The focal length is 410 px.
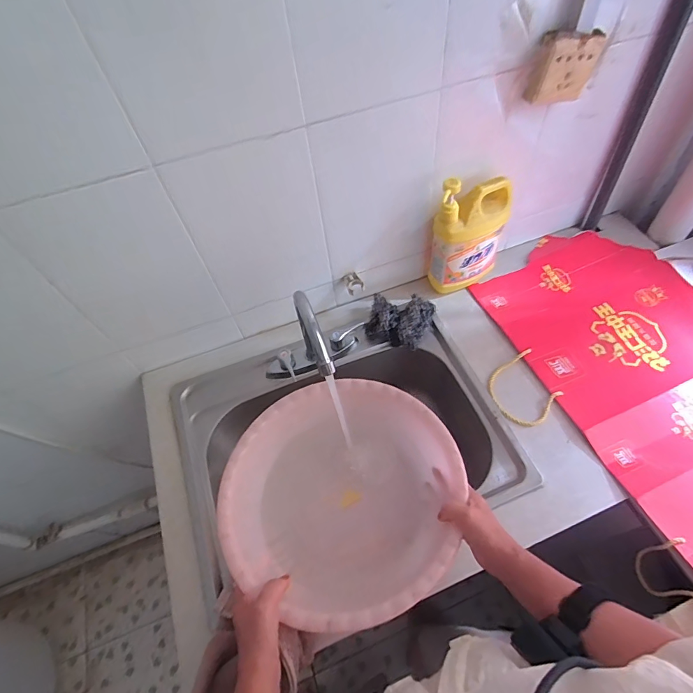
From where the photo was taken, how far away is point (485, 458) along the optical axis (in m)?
0.713

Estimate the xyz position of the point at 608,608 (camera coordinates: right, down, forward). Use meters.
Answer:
(0.260, 0.261, 0.386)

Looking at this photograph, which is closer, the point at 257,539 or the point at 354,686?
the point at 257,539

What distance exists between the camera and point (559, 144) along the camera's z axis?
78.5 centimetres

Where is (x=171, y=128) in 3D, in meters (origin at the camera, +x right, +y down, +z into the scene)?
(-0.209, -0.262, 0.516)

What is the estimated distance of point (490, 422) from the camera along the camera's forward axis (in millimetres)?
697

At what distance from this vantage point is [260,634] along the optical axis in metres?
0.435

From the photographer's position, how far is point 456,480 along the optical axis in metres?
0.551

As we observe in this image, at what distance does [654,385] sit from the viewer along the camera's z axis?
72.4cm

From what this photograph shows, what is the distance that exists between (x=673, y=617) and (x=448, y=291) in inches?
24.58

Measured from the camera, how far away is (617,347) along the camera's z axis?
2.508 ft

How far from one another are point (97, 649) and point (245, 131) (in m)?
1.464

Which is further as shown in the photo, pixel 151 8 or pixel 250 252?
pixel 250 252

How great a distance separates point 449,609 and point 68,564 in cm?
115.7

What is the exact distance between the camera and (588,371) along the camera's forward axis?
0.730 m

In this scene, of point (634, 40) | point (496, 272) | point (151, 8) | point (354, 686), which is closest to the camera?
point (151, 8)

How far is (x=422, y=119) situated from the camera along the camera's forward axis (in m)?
0.632

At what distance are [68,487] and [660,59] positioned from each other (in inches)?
62.68

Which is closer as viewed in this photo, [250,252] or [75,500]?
[250,252]

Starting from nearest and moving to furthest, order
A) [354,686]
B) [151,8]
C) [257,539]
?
[151,8] < [257,539] < [354,686]

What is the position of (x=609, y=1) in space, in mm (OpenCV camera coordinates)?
(367, -477, 566)

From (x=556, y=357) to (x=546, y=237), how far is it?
344mm

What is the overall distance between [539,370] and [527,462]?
0.610 ft
